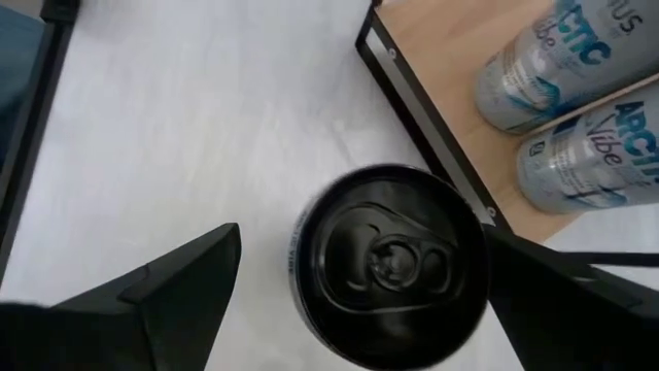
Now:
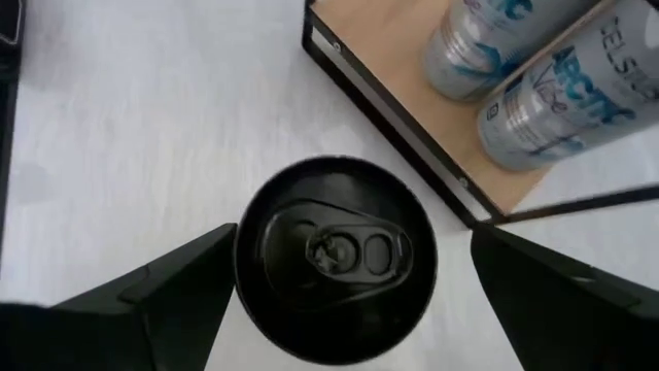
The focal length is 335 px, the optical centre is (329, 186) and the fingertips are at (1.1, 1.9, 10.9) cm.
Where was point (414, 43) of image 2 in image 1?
[470, 65]
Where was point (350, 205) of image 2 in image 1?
[414, 218]
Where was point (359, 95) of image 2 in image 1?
[402, 104]
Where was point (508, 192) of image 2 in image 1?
[532, 230]
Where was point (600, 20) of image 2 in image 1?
out of view
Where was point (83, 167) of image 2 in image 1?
[119, 123]
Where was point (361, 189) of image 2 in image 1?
[425, 203]
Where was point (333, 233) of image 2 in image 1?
[395, 242]
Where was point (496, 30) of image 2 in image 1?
[565, 70]
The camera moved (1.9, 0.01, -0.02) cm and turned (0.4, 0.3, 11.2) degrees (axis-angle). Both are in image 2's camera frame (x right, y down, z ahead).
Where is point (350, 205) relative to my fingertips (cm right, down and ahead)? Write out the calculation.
In image 1: (414, 218)
Lens distortion: small
With the camera's turn undone = (414, 218) rotated by (-0.4, -0.3, -11.2) degrees = (417, 203)
Shift in x = 417 - 350 = 67 px
Pixels from centre = 417 - 329 = 88 px
Depth = (focal length * move right - pixels from centre * move ahead) / shift = (335 * 1.9 - 88 * (-0.02)) / 67 = (636.5 - (-1.76)) / 67 = 638.26 / 67 = 9.5 cm
Right of the camera = (x - centre x) * depth / focal length = (350 - 329) * 9.5 / 335 = 0.6 cm
Down from the camera = (y - centre y) * depth / focal length = (205 - 186) * 9.5 / 335 = 0.5 cm
From the fingertips = (right, down, depth) - fingertips = (0.6, 0.5, 9.5) - (1.1, 1.9, 10.9) = (-0.5, -1.4, -1.4) cm
Between the fingers? maybe
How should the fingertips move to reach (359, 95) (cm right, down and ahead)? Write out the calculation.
In image 1: (402, 104)
Lens distortion: small
With the camera's turn undone = (402, 104) rotated by (-0.4, -0.3, -11.2) degrees = (383, 94)
Shift in x = 383 - 359 = 24 px
Pixels from centre = 383 - 329 = 54 px
Depth = (focal length * move right - pixels from centre * move ahead) / shift = (335 * 1.9 - 54 * (-0.02)) / 24 = (636.5 - (-1.08)) / 24 = 637.58 / 24 = 26.6 cm
Right of the camera = (x - centre x) * depth / focal length = (359 - 329) * 26.6 / 335 = 2.4 cm
Down from the camera = (y - centre y) * depth / focal length = (95 - 186) * 26.6 / 335 = -7.2 cm
From the fingertips = (right, down, depth) - fingertips = (2.4, -7.2, 26.6) - (1.1, 1.9, 10.9) = (1.3, -9.1, 15.7) cm
Between the fingers? no
